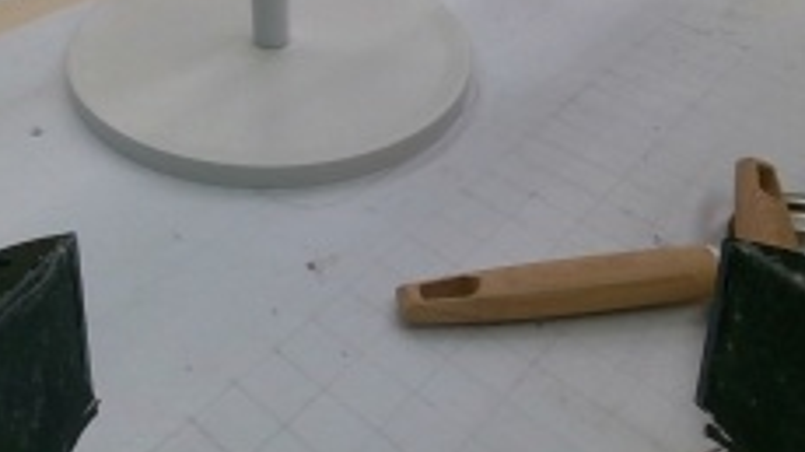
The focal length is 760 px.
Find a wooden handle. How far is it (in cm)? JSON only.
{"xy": [645, 278], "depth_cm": 27.6}
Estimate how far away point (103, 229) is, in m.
0.311
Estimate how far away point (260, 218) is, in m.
0.318
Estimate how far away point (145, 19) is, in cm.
41.2
